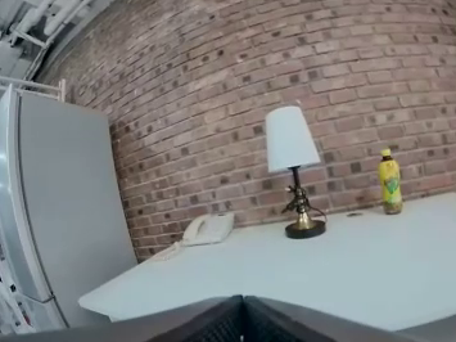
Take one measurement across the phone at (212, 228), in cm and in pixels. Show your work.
Actual span ≈ 18.8 cm
Opposite edges: (185, 232), (233, 226)
Span in pixels = √((233 - 185)² + (232 - 226)²) = 48 px
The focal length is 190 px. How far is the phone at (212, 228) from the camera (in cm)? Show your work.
Distance = focal length · actual span / span in pixels = 190 · 18.8 / 48 = 74.4 cm
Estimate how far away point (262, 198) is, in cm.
82.8
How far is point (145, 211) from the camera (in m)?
0.994
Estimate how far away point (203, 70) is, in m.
0.808
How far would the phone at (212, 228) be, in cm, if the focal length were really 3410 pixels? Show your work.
Distance = focal length · actual span / span in pixels = 3410 · 18.8 / 48 = 1335.6 cm
